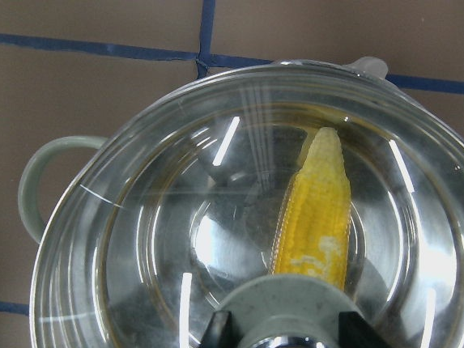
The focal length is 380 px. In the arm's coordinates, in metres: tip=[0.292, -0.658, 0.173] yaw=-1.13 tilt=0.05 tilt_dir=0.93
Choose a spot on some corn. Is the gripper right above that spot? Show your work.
Corn: pixel (310, 242)
Where the gripper would land: (285, 329)
Offset right in the picture ≈ 0.020 m
Offset up in the picture ≈ 0.021 m
Picture right, in the arm's axes = (cos(yaw), sin(yaw)) = (cos(-1.13), sin(-1.13)) = (0.427, -0.904)
Picture up, in the arm's axes = (-sin(yaw), cos(yaw)) = (0.904, 0.427)
Move = offset right × picture right + offset up × picture up = 0.020 × (0.427, -0.904) + 0.021 × (0.904, 0.427) = (0.028, -0.009) m
Target = tip + move = (0.292, -0.658) + (0.028, -0.009) = (0.320, -0.667) m
Distance to move = √(0.028² + (-0.009)²) = 0.029 m
Lined up (within 0.02 m)? 0.029 ≥ 0.02, so no
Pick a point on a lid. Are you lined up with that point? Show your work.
Lid: pixel (163, 226)
Where the gripper would land: (285, 329)
Offset right in the picture ≈ -0.082 m
Offset up in the picture ≈ 0.030 m
Picture right, in the arm's axes = (cos(yaw), sin(yaw)) = (cos(-1.13), sin(-1.13)) = (0.427, -0.904)
Picture up, in the arm's axes = (-sin(yaw), cos(yaw)) = (0.904, 0.427)
Move = offset right × picture right + offset up × picture up = -0.082 × (0.427, -0.904) + 0.030 × (0.904, 0.427) = (-0.008, 0.087) m
Target = tip + move = (0.292, -0.658) + (-0.008, 0.087) = (0.284, -0.571) m
Distance to move = √((-0.008)² + 0.087²) = 0.087 m
Lined up (within 0.02 m)? 0.087 ≥ 0.02, so no
